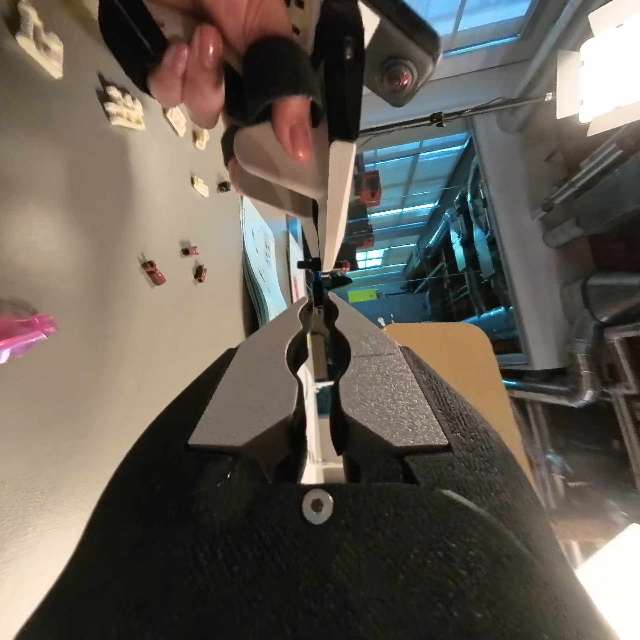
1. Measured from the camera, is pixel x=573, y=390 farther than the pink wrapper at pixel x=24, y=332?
yes
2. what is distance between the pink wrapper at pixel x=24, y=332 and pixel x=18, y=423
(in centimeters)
~3.0 cm
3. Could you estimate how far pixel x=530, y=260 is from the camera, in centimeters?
~269.7 cm
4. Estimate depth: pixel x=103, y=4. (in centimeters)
~11.6 cm
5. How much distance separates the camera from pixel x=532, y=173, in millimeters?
~2827 mm
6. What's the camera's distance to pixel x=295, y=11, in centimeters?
~14.4 cm
